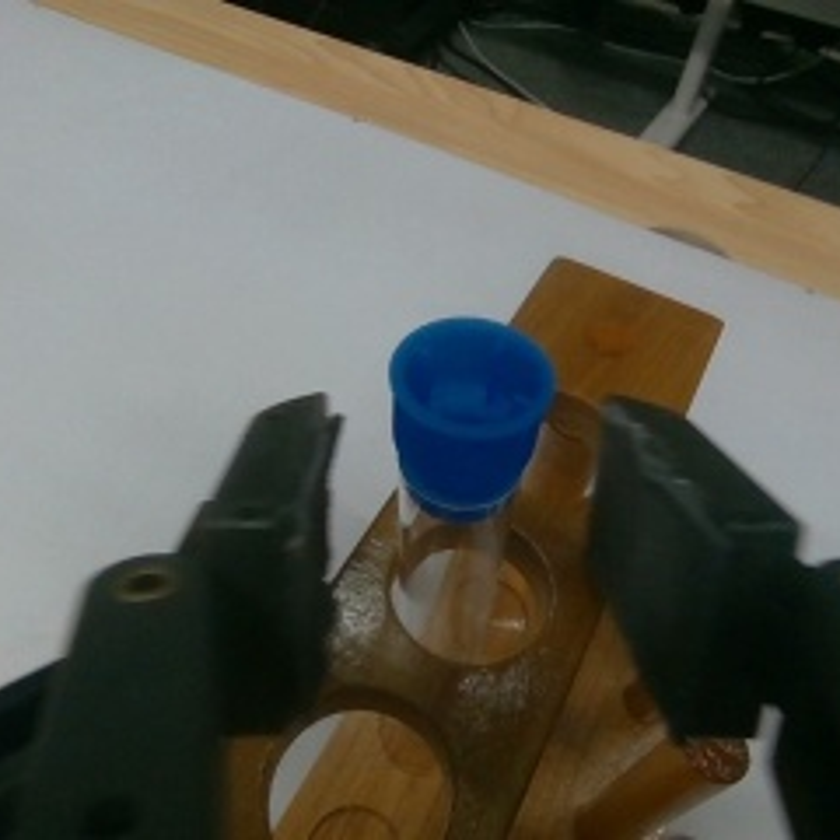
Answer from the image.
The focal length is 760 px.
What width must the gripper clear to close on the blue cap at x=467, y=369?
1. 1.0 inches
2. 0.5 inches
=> 2
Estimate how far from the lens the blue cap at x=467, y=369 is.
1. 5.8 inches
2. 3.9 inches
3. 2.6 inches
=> 3
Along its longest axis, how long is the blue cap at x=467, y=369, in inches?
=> 0.7 inches
